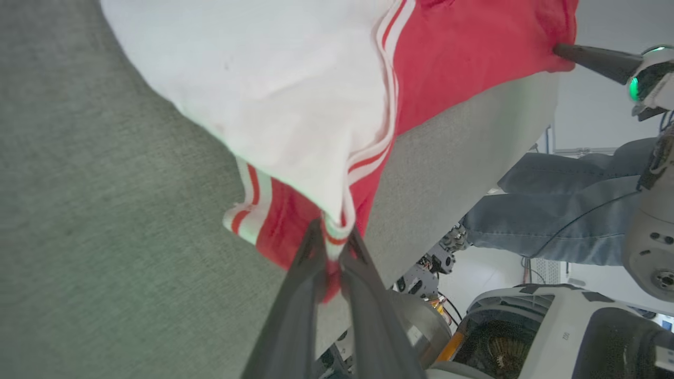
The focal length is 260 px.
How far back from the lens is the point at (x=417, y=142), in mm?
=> 211 mm
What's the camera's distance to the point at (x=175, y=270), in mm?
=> 124 mm
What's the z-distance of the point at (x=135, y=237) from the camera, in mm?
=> 112 mm
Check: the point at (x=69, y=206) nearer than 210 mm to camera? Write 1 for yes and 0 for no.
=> 1
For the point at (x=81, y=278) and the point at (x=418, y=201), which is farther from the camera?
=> The point at (x=418, y=201)
